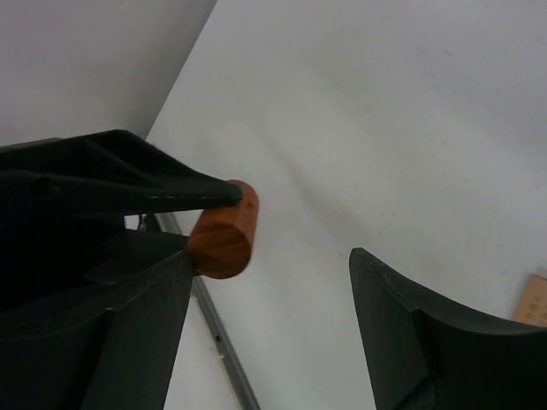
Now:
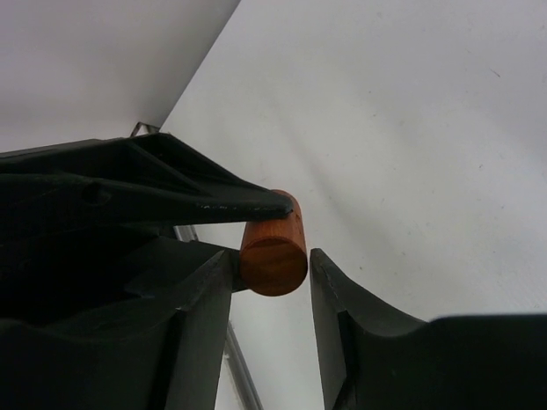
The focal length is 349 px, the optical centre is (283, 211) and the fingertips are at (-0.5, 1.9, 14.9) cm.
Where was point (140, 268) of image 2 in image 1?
[102, 257]
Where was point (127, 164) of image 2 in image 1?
[82, 160]
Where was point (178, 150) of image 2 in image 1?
[134, 146]
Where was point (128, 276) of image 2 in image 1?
[90, 266]
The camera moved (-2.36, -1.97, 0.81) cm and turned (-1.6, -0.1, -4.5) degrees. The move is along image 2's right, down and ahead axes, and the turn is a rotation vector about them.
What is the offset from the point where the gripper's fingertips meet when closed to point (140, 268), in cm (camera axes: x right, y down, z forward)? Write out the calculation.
Same point in image 1: (102, 257)
Lens distortion: small
With the camera's turn undone = (102, 257) rotated by (1.6, 0.1, 4.5) degrees = (101, 233)
Parallax in x = 101 − 140 = -39 px
Pixels from centre = 101 − 283 = -182 px
Depth = (focal length × move right − pixels from centre × move ahead) / parallax = (349 × (-2.36) − (-182) × 0.81) / (-39) = (-823.64 − (-147.42)) / (-39) = -676.22 / (-39) = 17.3 cm
Right of the camera = (x − centre x) × depth / focal length = (140 − 283) × 17.3 / 349 = -7.1 cm
Down from the camera = (y − centre y) × depth / focal length = (268 − 211) × 17.3 / 349 = 2.8 cm
From the fingertips = (right, down, depth) − fingertips = (-7.1, 2.8, 17.3) − (-0.5, 1.9, 14.9) = (-6.6, 0.9, 2.4) cm
Would the fingertips close on that exact spot? no
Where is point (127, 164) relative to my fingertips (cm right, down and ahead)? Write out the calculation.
Same point in image 1: (82, 160)
Lens distortion: small
With the camera's turn undone = (82, 160) rotated by (1.6, 0.1, 4.5) degrees = (87, 134)
Parallax in x = 87 − 127 = -40 px
Pixels from centre = 87 − 283 = -196 px
Depth = (focal length × move right − pixels from centre × move ahead) / parallax = (349 × (-2.36) − (-196) × 0.81) / (-40) = (-823.64 − (-158.76)) / (-40) = -664.88 / (-40) = 16.6 cm
Right of the camera = (x − centre x) × depth / focal length = (127 − 283) × 16.6 / 349 = -7.4 cm
Down from the camera = (y − centre y) × depth / focal length = (164 − 211) × 16.6 / 349 = -2.2 cm
From the fingertips = (right, down, depth) − fingertips = (-7.4, -2.2, 16.6) − (-0.5, 1.9, 14.9) = (-6.9, -4.1, 1.7) cm
Would the fingertips close on that exact spot? no
